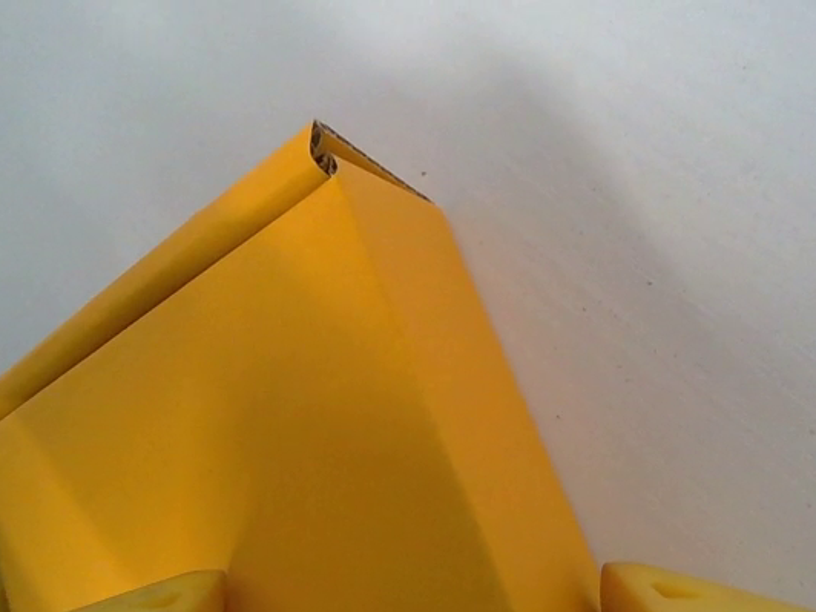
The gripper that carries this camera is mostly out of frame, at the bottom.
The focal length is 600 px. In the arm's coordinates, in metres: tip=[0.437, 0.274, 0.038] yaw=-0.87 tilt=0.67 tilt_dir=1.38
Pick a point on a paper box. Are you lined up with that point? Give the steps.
Paper box: pixel (296, 430)
Spot straight below the gripper: (413, 594)
Error right in the image ≈ -0.009 m
Error up in the image ≈ 0.026 m
Image right, in the arm's axes = (cos(yaw), sin(yaw)) = (cos(-0.87), sin(-0.87)) = (0.645, -0.764)
Image up, in the arm's axes = (-sin(yaw), cos(yaw)) = (0.764, 0.645)
Move = error right × image right + error up × image up = -0.009 × (0.645, -0.764) + 0.026 × (0.764, 0.645) = (0.014, 0.024) m
Target = tip + move = (0.437, 0.274) + (0.014, 0.024) = (0.451, 0.298) m
Length of the move = √(0.014² + 0.024²) = 0.028 m
Lined up (within 0.02 m)? 0.028 ≥ 0.02, so no
